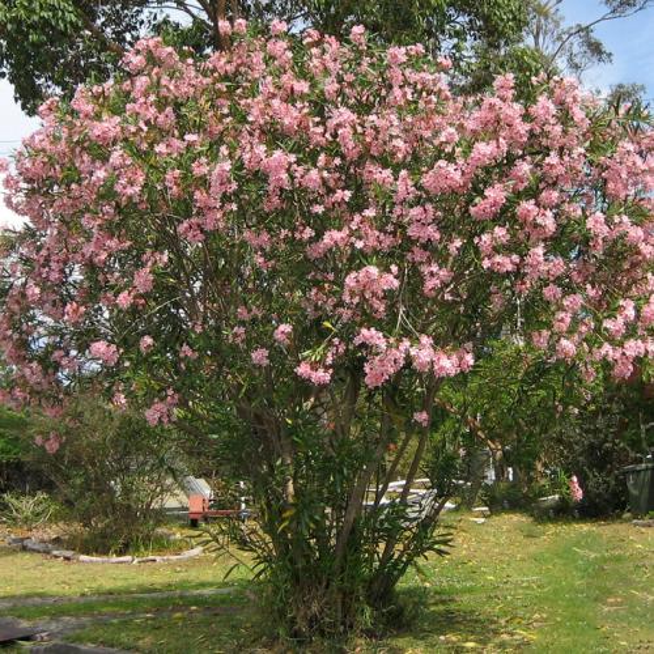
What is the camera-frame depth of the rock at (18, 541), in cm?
1664.1
